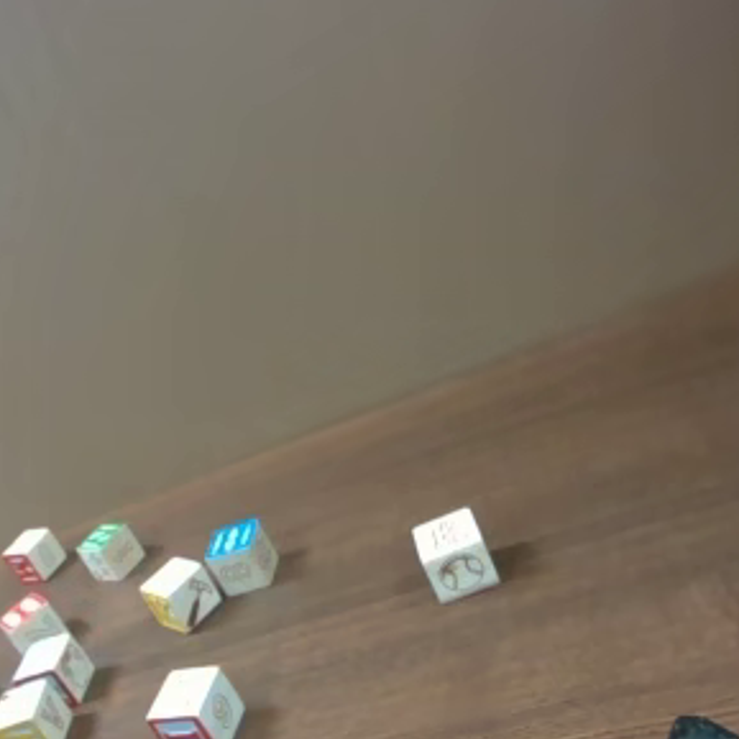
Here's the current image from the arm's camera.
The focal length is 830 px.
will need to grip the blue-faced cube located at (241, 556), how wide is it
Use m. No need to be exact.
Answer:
Approximately 0.04 meters.
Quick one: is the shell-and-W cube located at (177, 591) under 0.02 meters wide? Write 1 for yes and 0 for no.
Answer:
0
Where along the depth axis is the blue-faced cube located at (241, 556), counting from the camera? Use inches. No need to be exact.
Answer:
Approximately 19 inches.
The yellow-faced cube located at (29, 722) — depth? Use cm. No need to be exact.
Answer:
Approximately 42 centimeters.
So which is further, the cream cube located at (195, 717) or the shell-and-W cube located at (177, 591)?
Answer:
The shell-and-W cube.
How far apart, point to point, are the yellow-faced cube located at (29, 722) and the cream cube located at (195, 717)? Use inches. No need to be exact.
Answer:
Approximately 4 inches.
